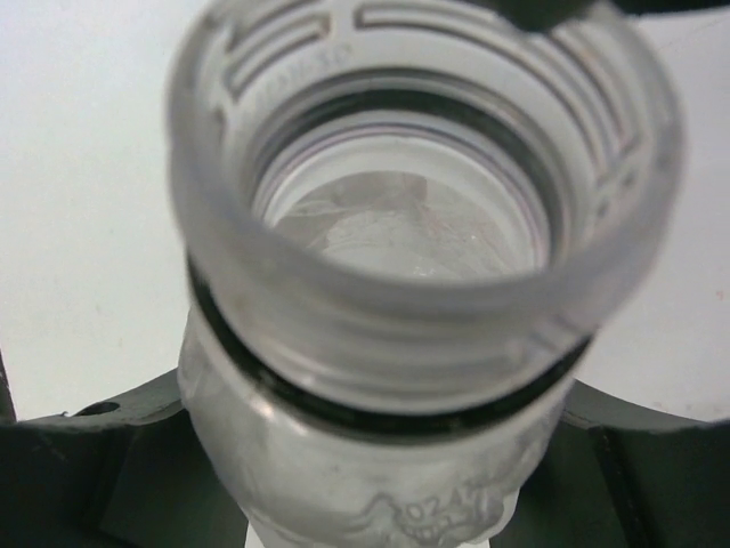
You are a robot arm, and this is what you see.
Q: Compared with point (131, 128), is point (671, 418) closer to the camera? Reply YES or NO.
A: YES
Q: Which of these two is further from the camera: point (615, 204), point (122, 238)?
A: Looks like point (615, 204).
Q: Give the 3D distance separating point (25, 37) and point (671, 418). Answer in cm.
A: roughly 28.2 centimeters
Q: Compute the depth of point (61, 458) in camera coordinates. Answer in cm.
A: Depth: 4.7 centimeters.
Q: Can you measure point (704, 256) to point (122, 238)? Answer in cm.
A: The distance is about 28.5 centimeters.
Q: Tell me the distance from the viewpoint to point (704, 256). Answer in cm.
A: The depth is 22.6 centimeters.
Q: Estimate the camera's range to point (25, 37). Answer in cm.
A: Somewhere near 20.6 centimeters.
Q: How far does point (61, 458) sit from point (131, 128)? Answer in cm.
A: My estimate is 19.8 centimeters.
